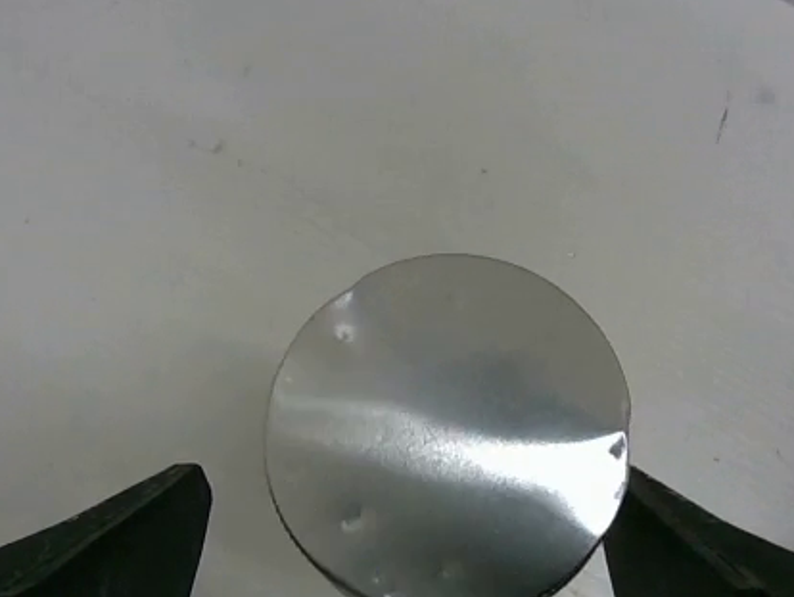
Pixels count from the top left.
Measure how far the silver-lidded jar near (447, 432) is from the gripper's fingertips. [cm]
about 3.4 cm

